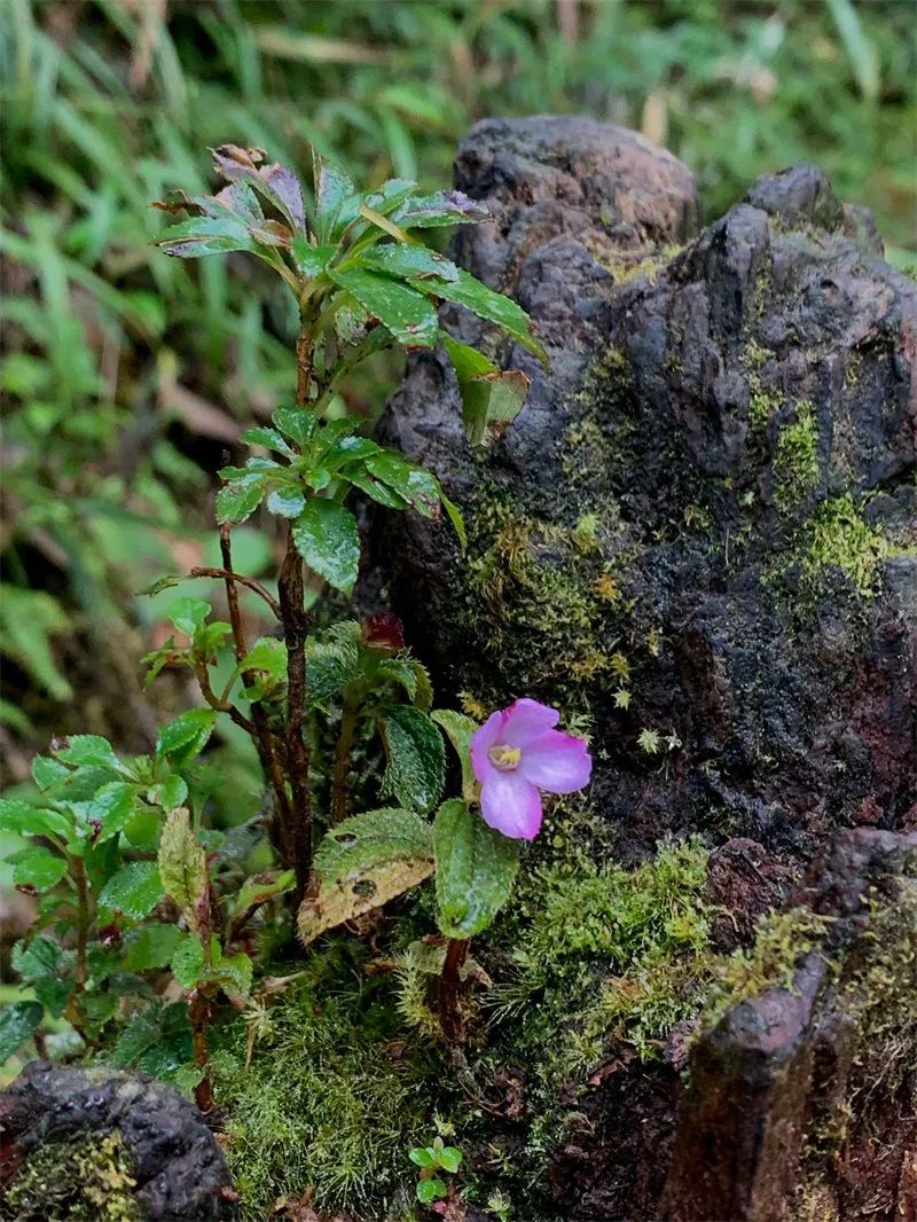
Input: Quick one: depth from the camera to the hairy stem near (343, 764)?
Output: 412 mm.
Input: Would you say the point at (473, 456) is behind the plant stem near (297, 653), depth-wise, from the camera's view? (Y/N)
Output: Y
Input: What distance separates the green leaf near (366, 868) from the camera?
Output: The camera is 371 mm from the green leaf near (366, 868).
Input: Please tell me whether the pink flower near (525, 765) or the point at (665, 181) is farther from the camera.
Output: My answer is the point at (665, 181).
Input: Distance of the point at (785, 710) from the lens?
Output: About 390 mm from the camera.
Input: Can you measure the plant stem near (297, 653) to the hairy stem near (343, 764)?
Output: Roughly 50 mm.
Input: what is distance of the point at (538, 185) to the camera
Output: Approximately 479 mm.
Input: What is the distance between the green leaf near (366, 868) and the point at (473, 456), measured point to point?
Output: Straight line: 119 mm.
